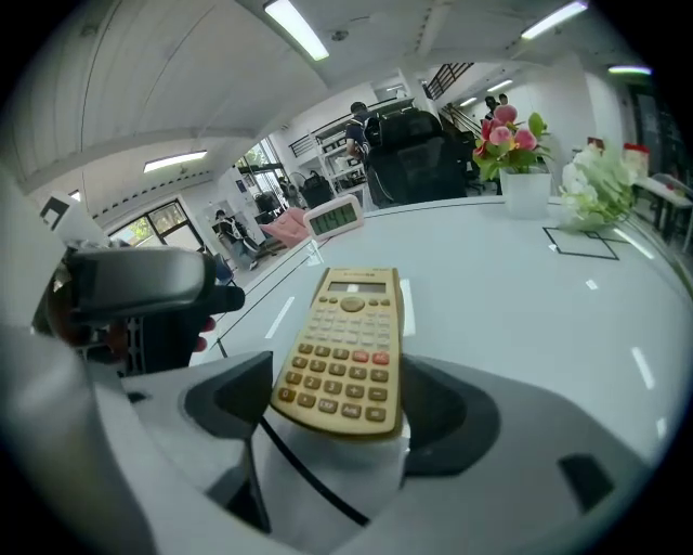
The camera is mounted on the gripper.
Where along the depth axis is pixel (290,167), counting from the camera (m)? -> 3.961 meters
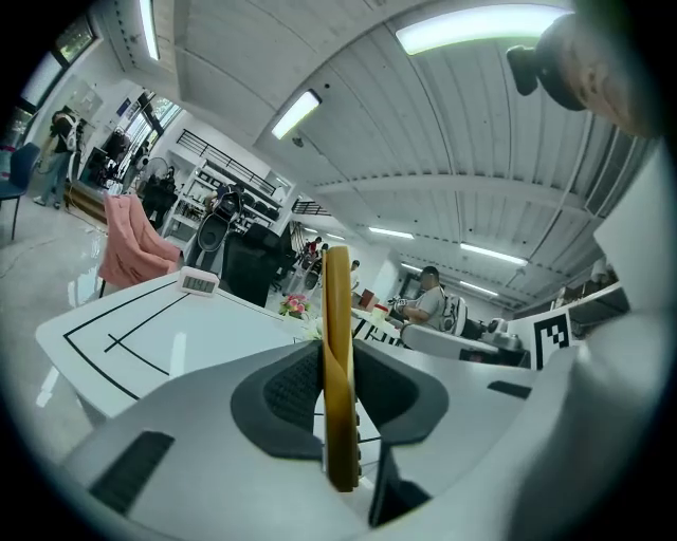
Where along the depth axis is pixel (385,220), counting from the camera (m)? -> 4.058 meters
